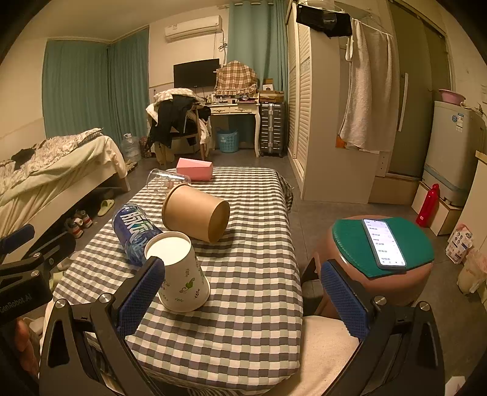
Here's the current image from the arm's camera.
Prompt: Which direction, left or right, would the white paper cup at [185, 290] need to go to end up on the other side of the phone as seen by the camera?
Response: right

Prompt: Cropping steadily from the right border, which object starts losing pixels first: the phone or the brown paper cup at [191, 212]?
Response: the phone

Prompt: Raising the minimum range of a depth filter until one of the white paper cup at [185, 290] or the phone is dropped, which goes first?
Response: the white paper cup

